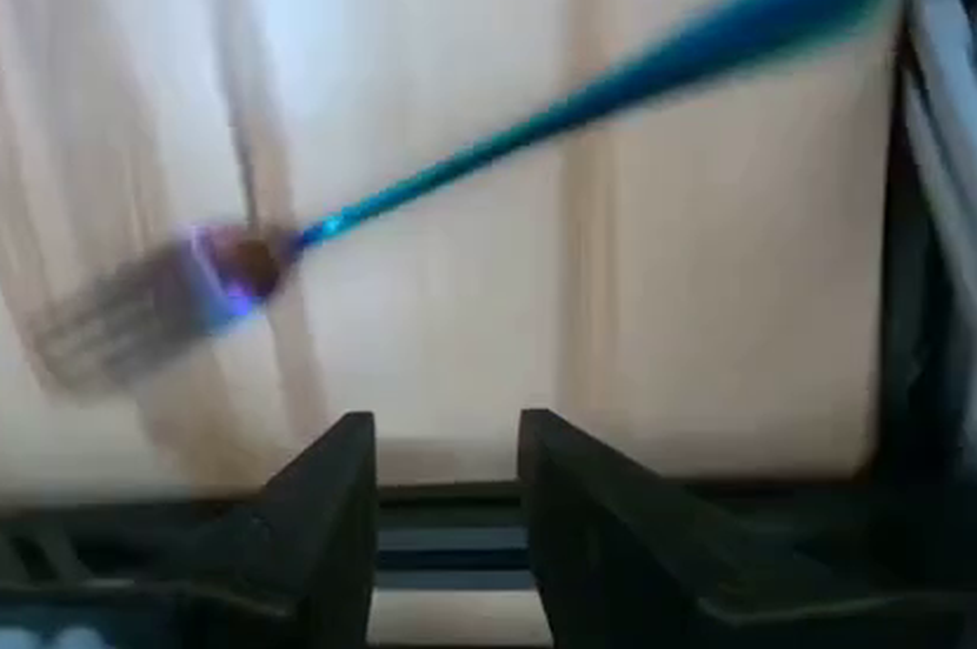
1. In the camera view, is neither 'the gripper is right of the teal handle' nor 'the teal handle is left of the gripper' false?
No.
2. Should the camera pan right to bring the teal handle to the centre of the shot?
Yes.
